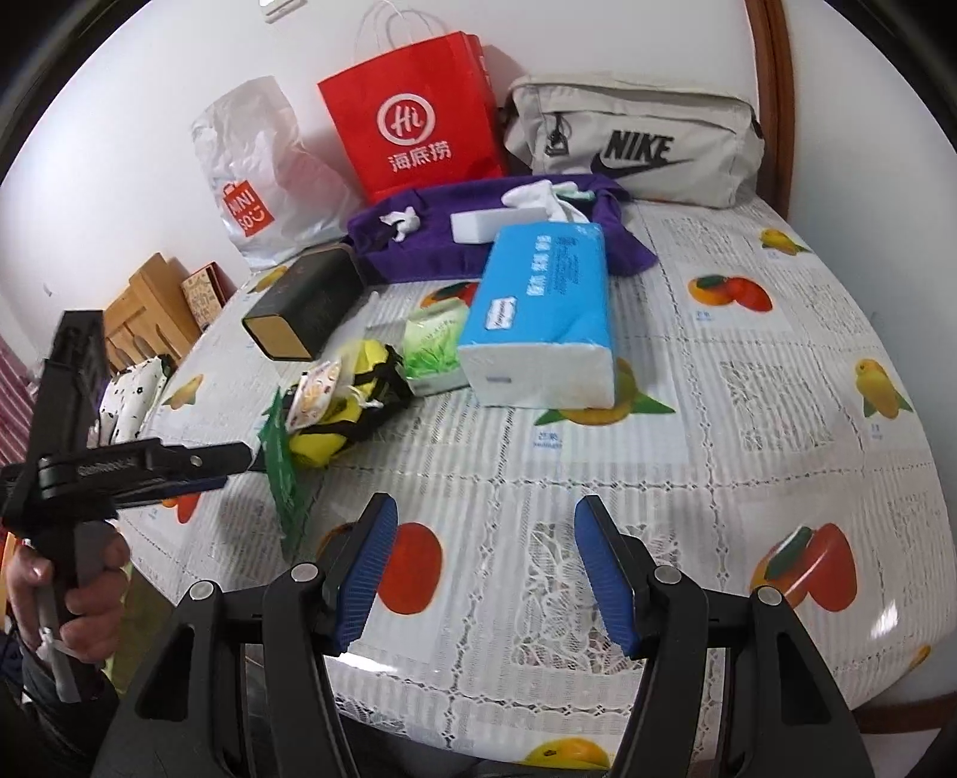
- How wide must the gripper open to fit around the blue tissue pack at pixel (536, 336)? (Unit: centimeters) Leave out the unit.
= 8.2
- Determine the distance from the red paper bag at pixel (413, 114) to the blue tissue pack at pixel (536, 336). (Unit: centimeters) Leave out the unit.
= 44.5
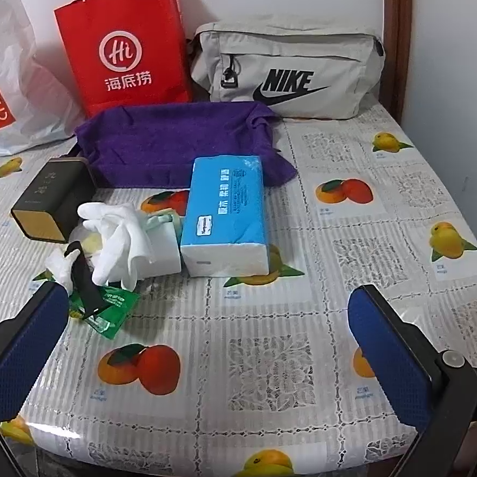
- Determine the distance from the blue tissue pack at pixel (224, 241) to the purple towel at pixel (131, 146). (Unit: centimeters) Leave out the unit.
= 33.6
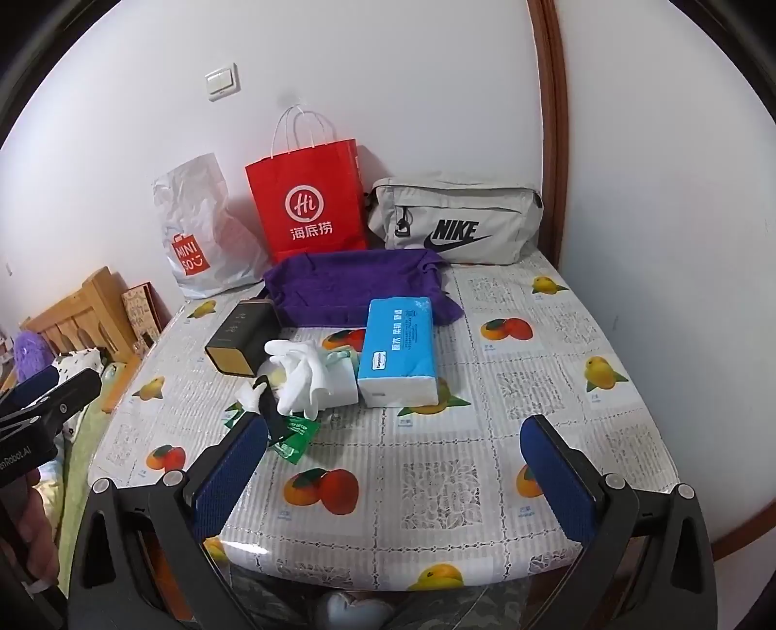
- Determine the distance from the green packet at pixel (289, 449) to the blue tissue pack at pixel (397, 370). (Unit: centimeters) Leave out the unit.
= 14.6
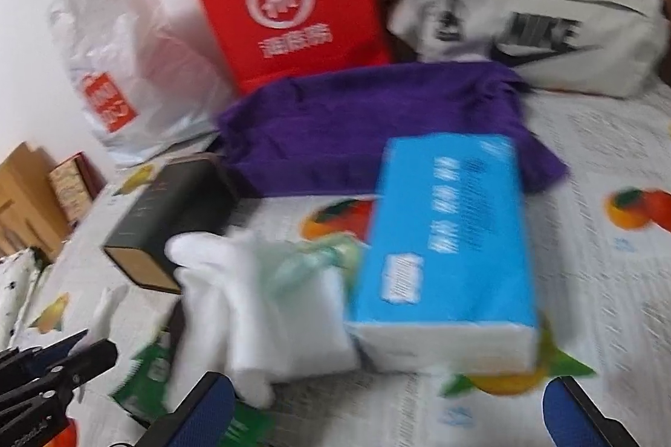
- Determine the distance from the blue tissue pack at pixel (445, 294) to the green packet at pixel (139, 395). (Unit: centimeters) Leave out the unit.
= 20.1
